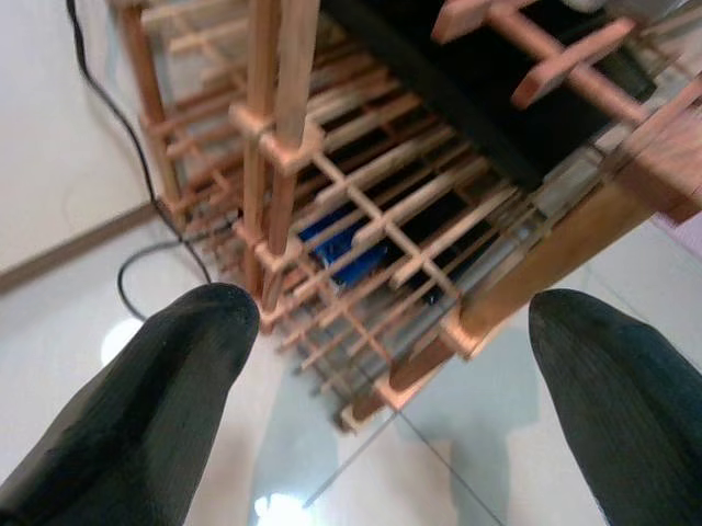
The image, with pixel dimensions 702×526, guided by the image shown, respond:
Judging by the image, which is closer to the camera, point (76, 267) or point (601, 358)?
point (601, 358)

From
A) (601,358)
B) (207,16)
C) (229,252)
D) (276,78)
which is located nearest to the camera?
(601,358)

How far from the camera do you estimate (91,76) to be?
18.53 inches

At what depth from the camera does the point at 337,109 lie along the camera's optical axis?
0.361 metres

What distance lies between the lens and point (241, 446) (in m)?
0.682

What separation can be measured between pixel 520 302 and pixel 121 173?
0.553 m

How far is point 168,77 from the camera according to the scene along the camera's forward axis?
0.503 m

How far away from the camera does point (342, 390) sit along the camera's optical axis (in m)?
0.741

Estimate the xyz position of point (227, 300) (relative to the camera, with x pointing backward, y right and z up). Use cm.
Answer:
(-8.9, -2.6, -0.7)

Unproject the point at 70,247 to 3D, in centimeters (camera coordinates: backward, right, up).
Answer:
(-69.5, -44.7, 2.7)

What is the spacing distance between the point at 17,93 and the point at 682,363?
1.860ft

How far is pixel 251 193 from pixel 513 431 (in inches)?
24.66

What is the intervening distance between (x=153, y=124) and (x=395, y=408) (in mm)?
452

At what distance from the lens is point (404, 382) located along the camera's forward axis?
19.24 inches

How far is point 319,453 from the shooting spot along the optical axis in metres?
0.703

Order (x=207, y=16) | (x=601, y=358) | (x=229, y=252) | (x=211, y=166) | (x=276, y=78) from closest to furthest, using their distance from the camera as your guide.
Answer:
(x=601, y=358)
(x=276, y=78)
(x=207, y=16)
(x=211, y=166)
(x=229, y=252)

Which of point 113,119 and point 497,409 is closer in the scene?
point 113,119

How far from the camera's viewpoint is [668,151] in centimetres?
18.0

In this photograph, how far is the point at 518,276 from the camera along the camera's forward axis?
28.5 centimetres

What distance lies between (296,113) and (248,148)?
84 mm

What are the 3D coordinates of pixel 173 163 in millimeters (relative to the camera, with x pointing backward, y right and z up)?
(-605, -248, 137)

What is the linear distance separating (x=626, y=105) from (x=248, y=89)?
0.256 meters
